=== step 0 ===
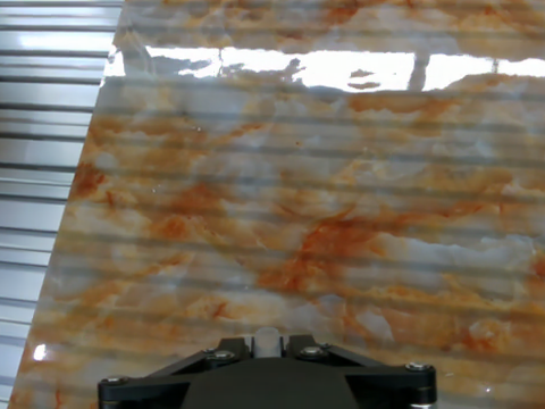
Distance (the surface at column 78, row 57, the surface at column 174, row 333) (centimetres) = 38.7
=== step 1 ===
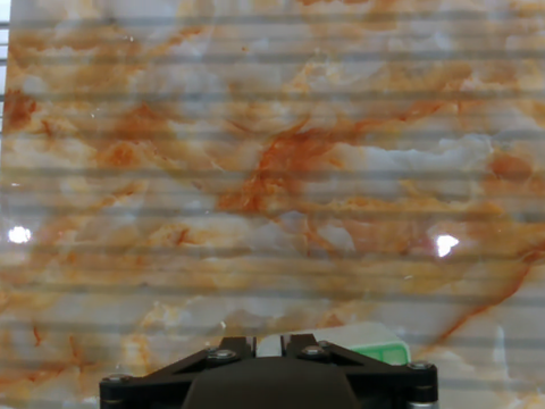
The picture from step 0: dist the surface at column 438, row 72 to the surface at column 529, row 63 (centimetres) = 9.9
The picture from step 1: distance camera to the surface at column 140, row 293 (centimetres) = 53.1
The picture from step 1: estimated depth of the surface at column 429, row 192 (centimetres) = 51.0
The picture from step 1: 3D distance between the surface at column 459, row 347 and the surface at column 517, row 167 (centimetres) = 18.4
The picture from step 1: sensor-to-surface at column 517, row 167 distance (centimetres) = 50.4
